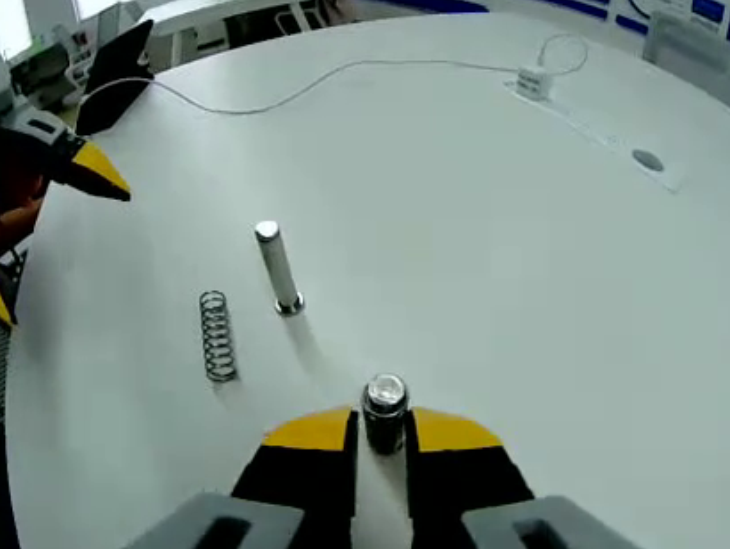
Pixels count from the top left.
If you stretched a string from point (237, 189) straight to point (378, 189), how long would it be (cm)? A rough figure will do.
~12 cm
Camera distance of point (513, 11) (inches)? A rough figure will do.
~77 in
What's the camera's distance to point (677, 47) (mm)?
~536 mm
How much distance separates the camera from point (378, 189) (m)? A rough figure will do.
~0.28 m
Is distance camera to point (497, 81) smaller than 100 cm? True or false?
true
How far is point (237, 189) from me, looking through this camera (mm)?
~289 mm
